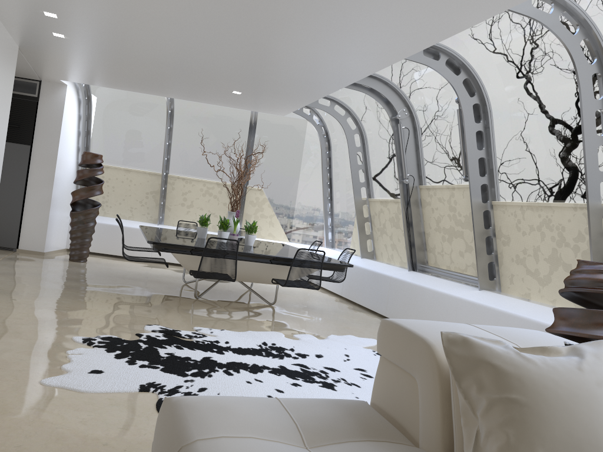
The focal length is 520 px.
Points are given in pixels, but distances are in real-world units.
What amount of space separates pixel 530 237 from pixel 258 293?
4164 millimetres

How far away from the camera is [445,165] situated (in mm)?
6665

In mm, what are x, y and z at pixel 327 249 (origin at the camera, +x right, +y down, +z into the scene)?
(504, 458, 10282)

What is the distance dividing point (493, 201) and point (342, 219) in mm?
4520

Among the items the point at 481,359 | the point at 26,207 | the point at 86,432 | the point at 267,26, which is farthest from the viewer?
the point at 26,207

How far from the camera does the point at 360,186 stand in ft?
28.6

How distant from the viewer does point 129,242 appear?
9881mm

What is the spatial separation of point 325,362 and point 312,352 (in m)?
0.31

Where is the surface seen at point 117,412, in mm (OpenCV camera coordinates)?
(-1036, 1052, 2939)

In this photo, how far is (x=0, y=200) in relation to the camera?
8708 millimetres

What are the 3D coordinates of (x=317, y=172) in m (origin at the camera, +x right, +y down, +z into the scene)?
(0.31, -1.05, 10.30)

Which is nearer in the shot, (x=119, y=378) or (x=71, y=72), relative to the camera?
(x=119, y=378)

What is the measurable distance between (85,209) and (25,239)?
3.61 ft

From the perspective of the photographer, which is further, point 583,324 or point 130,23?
point 130,23

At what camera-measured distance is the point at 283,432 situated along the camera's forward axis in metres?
1.84

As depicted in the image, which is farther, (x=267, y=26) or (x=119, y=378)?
(x=267, y=26)

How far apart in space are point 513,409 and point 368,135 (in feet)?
23.8

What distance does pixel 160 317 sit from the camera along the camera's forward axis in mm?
5462

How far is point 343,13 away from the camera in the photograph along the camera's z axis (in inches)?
164

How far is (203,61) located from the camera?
6.14 m

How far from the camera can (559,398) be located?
157 centimetres

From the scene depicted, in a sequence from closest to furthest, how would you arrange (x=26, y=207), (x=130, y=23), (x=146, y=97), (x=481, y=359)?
(x=481, y=359), (x=130, y=23), (x=26, y=207), (x=146, y=97)

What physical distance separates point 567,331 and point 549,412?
2219 millimetres
